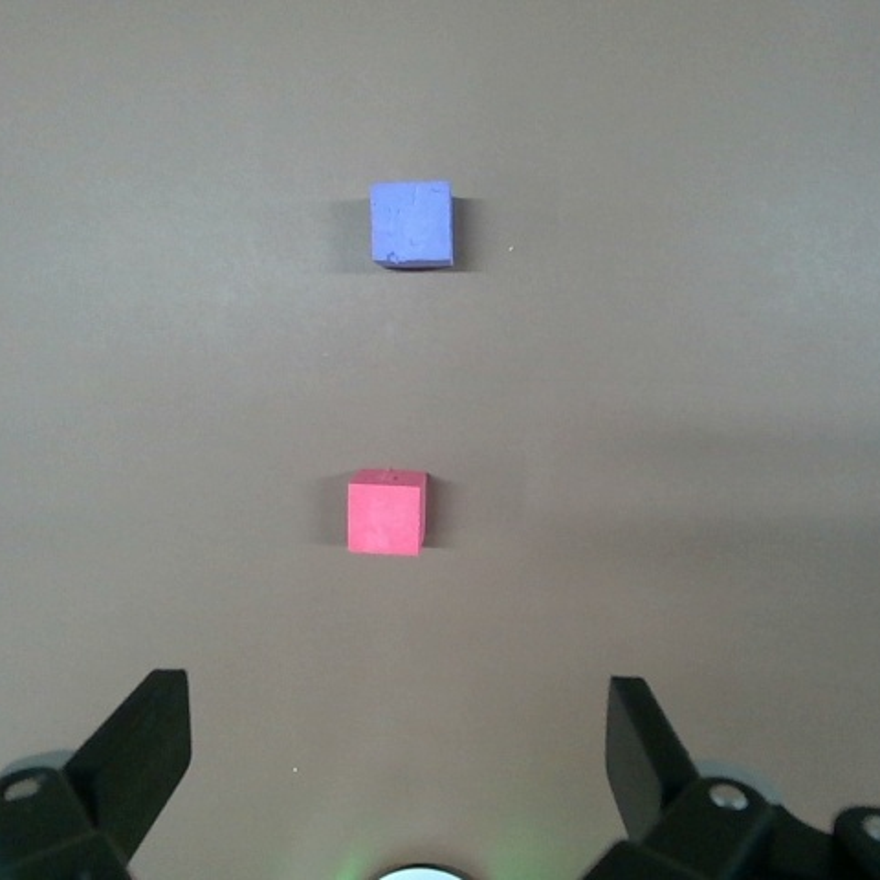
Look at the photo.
Looking at the pinkish-red cube at (389, 512), how wide is it? Reply in plain English. Looks like 65 millimetres.
What's the distance to the purple-blue cube at (411, 224) from the camera position? Reply in plain English. I'd estimate 549 millimetres.
